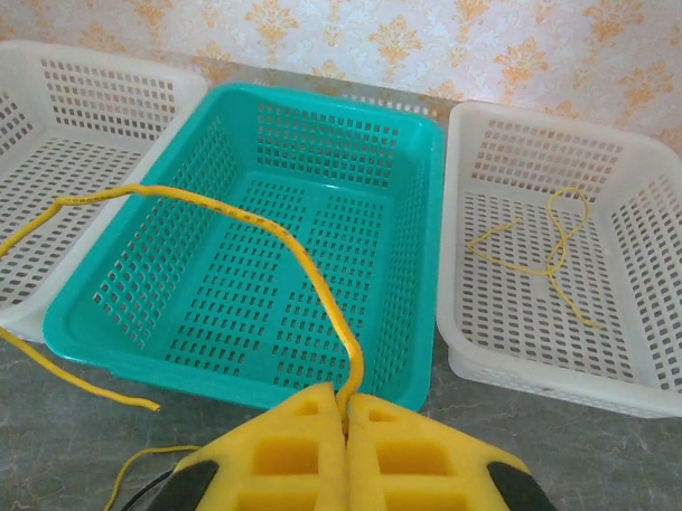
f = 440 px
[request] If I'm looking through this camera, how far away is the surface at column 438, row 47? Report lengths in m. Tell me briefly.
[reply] Depth: 0.48 m.
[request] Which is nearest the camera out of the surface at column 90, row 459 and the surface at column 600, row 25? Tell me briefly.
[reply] Should be the surface at column 90, row 459.
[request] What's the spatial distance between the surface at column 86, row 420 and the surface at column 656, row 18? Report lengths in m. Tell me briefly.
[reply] I'd say 0.65 m.
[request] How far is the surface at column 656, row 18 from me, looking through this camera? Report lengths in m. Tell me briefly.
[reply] Looks like 0.42 m.
